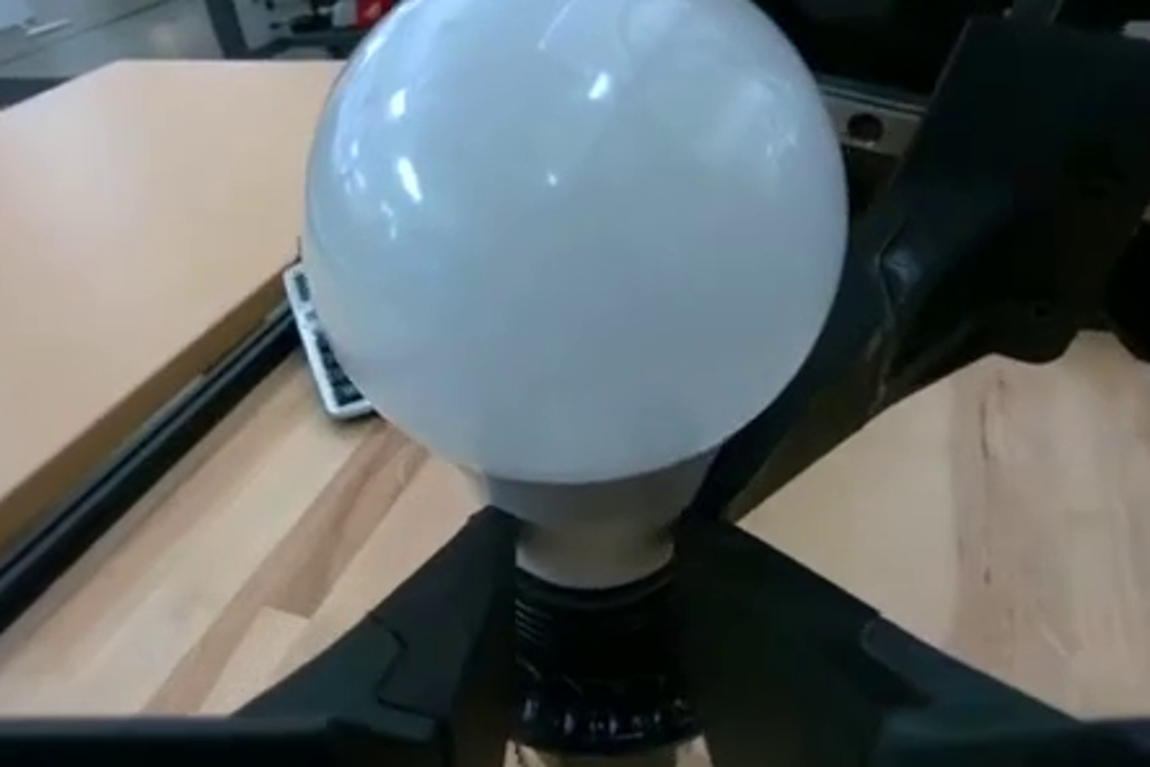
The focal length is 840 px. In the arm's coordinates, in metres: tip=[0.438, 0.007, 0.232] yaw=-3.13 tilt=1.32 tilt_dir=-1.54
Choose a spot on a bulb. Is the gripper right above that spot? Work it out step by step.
Bulb: pixel (578, 211)
Spot straight below the gripper: (600, 543)
Error right in the image ≈ 0.000 m
Error up in the image ≈ -0.010 m (measured parallel to the ground, though from here the point appears above the landing spot)
Image right, in the arm's axes = (cos(yaw), sin(yaw)) = (cos(-3.13), sin(-3.13)) = (-1.000, -0.012)
Image up, in the arm's axes = (-sin(yaw), cos(yaw)) = (0.012, -1.000)
Move = error right × image right + error up × image up = 0.000 × (-1.000, -0.012) + (-0.010) × (0.012, -1.000) = (0.000, 0.010) m
Goal = tip + move = (0.438, 0.007) + (0.000, 0.010) = (0.438, 0.017) m
Distance to move = √(0.000² + 0.010²) = 0.010 m
Lined up (within 0.02 m)? 0.010 < 0.02, so yes
